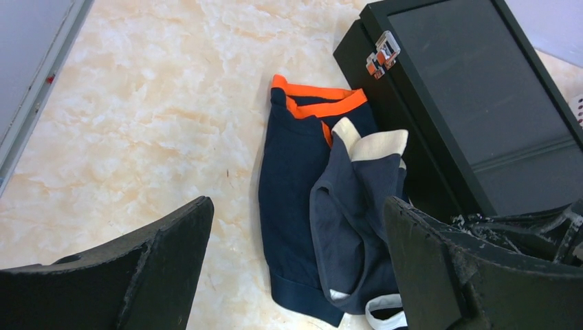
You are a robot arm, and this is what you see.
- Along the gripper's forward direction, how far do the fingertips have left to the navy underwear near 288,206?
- 10.4 cm.
